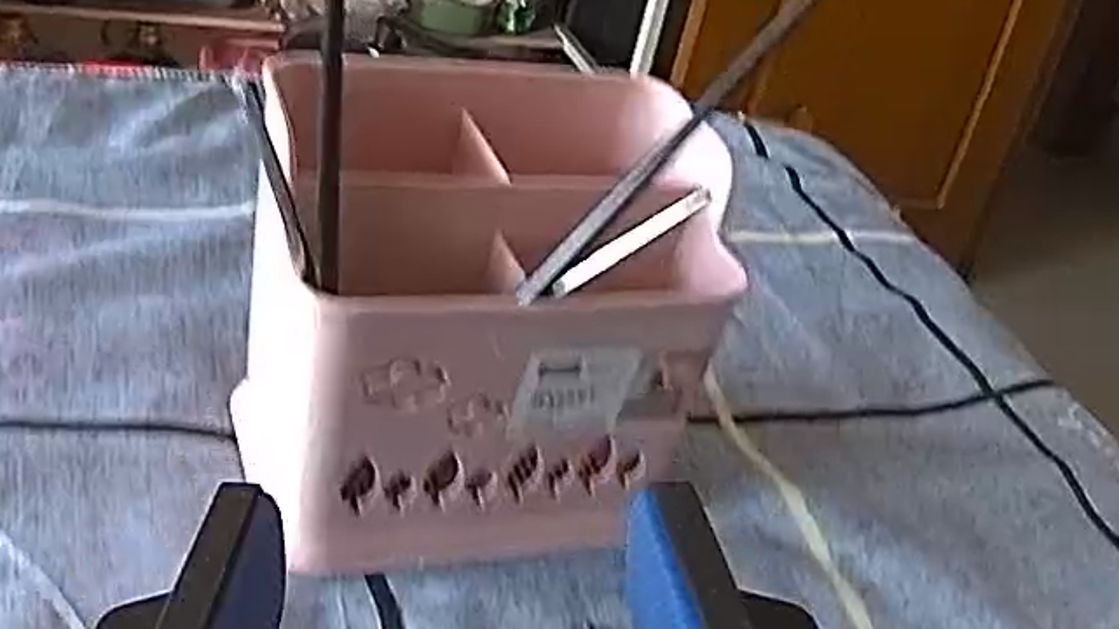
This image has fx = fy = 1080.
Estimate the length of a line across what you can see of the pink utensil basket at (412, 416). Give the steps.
True size ≈ 17.2 cm
Opposite edges: (470, 559), (514, 68)
Size in pixels = √((514 − 470)² + (559 − 68)²) = 493 px
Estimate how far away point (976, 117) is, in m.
1.86
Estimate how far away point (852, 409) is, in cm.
47.5
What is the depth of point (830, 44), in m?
1.68
